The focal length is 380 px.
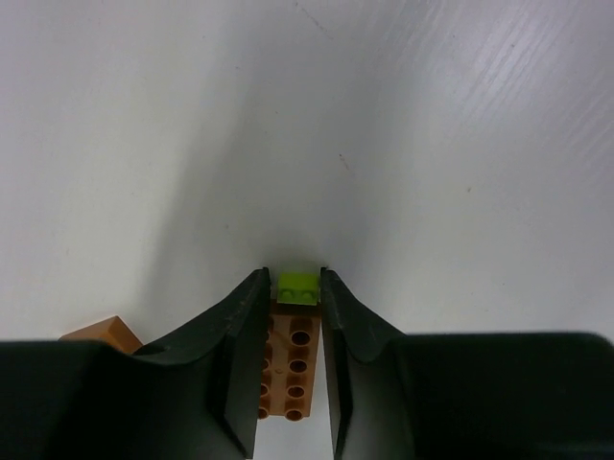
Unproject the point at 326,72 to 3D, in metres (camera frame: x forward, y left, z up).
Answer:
(0.115, -0.005, 0.049)

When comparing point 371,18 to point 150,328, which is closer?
point 371,18

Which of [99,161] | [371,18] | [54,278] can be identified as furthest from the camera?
[54,278]

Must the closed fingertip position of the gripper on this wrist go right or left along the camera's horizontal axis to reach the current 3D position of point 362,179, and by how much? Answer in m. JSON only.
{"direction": "right", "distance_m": 0.025}

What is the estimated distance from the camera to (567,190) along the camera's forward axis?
133 millimetres

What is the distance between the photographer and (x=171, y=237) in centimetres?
14.3

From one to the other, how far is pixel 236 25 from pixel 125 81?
0.129ft

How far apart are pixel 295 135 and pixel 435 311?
0.094 meters

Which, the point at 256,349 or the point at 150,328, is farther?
the point at 150,328

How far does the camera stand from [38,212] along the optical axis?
138 mm

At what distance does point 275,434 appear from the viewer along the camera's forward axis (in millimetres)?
199

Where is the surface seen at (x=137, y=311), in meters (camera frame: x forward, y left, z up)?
(0.160, 0.074, -0.035)

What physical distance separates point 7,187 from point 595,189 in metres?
0.210

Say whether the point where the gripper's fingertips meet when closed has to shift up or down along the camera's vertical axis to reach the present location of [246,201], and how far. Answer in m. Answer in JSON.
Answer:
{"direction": "up", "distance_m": 0.029}

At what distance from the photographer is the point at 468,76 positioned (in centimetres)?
11.5

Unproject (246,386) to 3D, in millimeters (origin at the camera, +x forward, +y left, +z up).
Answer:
(100, 17, -42)

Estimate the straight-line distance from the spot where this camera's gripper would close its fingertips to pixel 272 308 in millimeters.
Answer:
15

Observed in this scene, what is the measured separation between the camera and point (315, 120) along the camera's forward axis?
0.122 metres

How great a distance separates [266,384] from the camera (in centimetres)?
16.3

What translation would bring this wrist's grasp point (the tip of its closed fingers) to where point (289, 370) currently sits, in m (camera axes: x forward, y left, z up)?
(0.009, 0.002, -0.041)

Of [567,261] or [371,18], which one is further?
[567,261]

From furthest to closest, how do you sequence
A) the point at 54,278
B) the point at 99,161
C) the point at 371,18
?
the point at 54,278
the point at 99,161
the point at 371,18

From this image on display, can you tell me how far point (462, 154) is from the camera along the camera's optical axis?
0.416 ft

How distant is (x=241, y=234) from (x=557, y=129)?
4.51 inches

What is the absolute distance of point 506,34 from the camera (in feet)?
0.360

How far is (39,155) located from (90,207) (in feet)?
0.076

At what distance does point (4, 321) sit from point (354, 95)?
0.175 m
